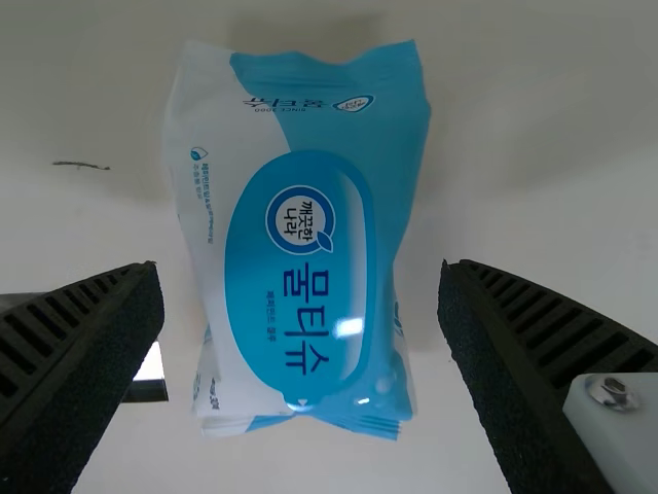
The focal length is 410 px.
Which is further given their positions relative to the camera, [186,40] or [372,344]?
[186,40]

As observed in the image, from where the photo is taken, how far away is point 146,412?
0.654 ft

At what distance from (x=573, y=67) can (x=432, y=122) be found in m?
0.060

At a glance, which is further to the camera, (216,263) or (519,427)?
(216,263)

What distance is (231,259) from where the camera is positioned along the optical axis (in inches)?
4.63

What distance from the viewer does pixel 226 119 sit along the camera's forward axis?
4.65 inches

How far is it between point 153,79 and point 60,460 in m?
0.140

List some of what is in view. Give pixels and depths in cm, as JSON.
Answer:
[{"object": "wet wipes pack", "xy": [298, 221], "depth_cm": 11.4}]

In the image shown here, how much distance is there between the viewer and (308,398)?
0.128m

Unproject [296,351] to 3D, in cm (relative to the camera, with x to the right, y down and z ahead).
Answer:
(-1.0, 3.2, 12.2)

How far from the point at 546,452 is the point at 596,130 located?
156 millimetres

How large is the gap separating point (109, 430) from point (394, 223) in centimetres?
18.4

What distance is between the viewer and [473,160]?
0.558 feet

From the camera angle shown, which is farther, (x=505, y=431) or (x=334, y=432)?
(x=334, y=432)

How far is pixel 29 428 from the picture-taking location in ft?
0.198

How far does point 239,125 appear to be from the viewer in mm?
117

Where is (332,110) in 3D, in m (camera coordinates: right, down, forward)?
(0.001, -0.040, 0.119)

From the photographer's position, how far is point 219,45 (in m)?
0.157
